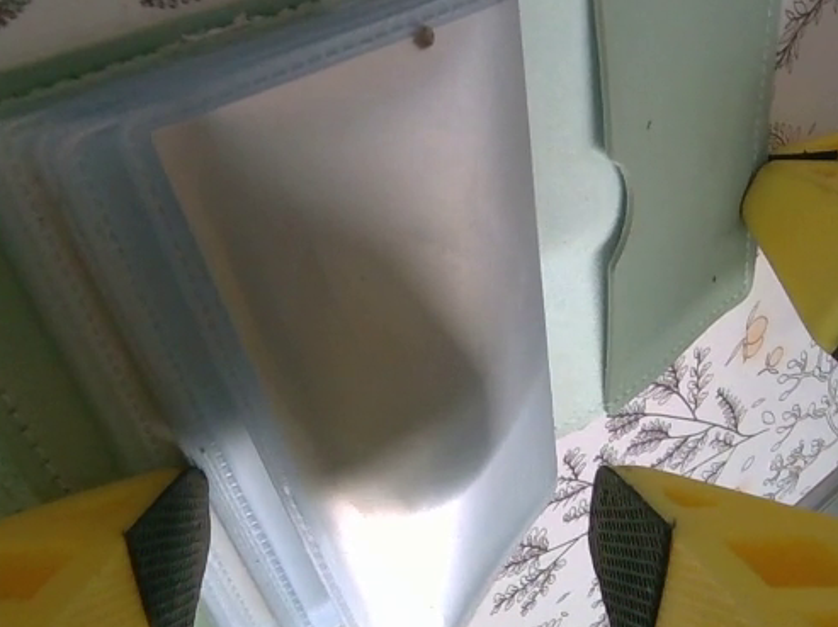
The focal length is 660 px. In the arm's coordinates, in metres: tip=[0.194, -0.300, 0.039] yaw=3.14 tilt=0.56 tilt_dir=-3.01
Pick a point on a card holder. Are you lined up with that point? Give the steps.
Card holder: pixel (682, 101)
Going straight down, the gripper lands at: (382, 478)
Error right in the picture ≈ 0.077 m
Error up in the picture ≈ 0.046 m
Picture right, in the arm's axes = (cos(yaw), sin(yaw)) = (cos(3.14), sin(3.14)) = (-1.000, 0.002)
Picture up, in the arm's axes = (-sin(yaw), cos(yaw)) = (-0.002, -1.000)
Move = error right × picture right + error up × picture up = 0.077 × (-1.000, 0.002) + 0.046 × (-0.002, -1.000) = (-0.077, -0.046) m
New position = tip + move = (0.194, -0.300) + (-0.077, -0.046) = (0.117, -0.346) m
Distance to move = √((-0.077)² + (-0.046)²) = 0.090 m
Lined up (within 0.02 m)? 0.090 ≥ 0.02, so no
